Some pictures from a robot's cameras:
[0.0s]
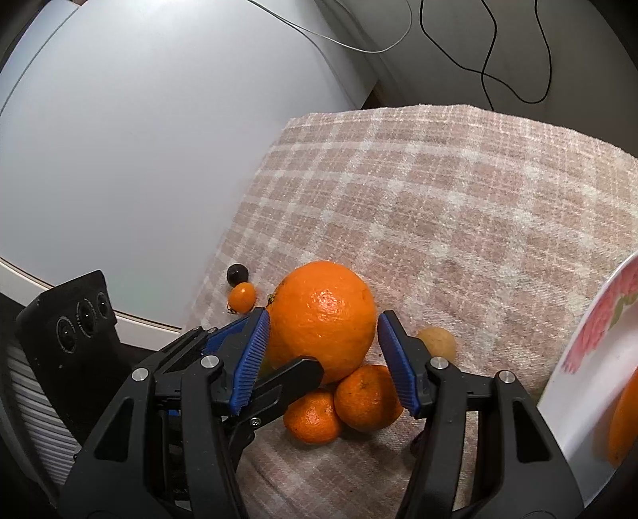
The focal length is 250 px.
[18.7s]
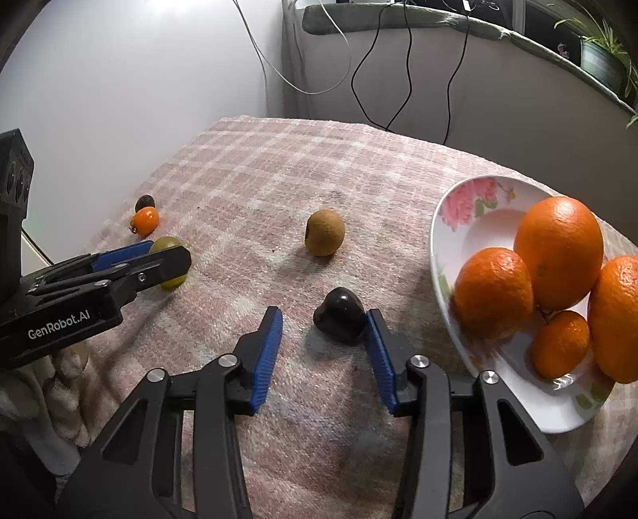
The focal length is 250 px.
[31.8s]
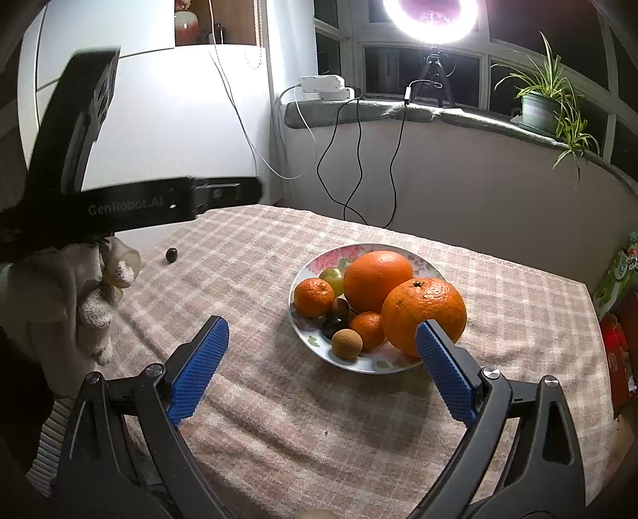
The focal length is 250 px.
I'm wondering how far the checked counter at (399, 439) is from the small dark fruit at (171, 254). 41.1 cm
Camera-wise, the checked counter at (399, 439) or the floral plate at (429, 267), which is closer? the checked counter
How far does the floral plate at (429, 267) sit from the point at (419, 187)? 38.6 cm
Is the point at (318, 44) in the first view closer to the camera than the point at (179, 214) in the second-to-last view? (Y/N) N
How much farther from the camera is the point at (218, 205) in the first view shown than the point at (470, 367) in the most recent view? 23.7 cm
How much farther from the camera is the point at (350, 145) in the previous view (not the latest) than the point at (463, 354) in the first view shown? 13.1 cm
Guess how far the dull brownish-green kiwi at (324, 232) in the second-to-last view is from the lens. 14.3 cm
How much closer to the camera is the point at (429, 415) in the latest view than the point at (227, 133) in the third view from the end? 12.0 cm
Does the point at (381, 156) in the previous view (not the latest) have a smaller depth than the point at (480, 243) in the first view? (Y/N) N
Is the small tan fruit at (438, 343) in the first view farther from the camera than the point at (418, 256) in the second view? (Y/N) N
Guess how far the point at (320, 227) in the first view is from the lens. 20.3 cm
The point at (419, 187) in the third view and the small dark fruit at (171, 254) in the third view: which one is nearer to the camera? the small dark fruit at (171, 254) in the third view
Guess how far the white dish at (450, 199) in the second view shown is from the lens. 13.3 cm
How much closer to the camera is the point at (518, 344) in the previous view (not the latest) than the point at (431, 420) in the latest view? 6.1 cm
